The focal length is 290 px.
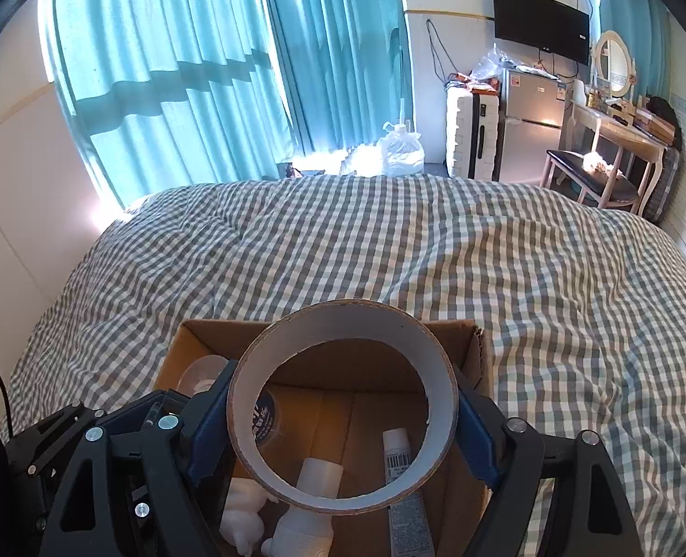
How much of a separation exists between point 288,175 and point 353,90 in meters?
0.80

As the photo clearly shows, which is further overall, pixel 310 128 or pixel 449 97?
pixel 310 128

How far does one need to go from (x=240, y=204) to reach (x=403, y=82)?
5.891 feet

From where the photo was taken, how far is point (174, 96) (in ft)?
2.83

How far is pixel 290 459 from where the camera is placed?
0.21 metres

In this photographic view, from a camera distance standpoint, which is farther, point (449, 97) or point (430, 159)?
point (430, 159)

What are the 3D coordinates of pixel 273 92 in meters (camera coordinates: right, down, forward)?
(-0.481, -1.309, 1.655)

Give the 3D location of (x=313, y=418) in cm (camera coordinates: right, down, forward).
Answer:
(-2.6, 12.5, 23.3)

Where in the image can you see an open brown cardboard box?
(476, 348)

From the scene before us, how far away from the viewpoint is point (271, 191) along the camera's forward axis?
50.1cm

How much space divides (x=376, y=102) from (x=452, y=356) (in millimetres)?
2125

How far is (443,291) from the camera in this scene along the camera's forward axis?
0.29 m

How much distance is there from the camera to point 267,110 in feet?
5.34

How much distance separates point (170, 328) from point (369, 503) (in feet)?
1.06

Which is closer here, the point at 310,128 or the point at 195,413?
the point at 195,413

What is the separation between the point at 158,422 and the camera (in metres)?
0.07

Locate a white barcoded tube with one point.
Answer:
(406, 501)

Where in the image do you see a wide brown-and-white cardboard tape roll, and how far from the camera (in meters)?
(344, 413), 0.231 meters

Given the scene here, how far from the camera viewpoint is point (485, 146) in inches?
54.54

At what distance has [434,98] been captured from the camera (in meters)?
1.61
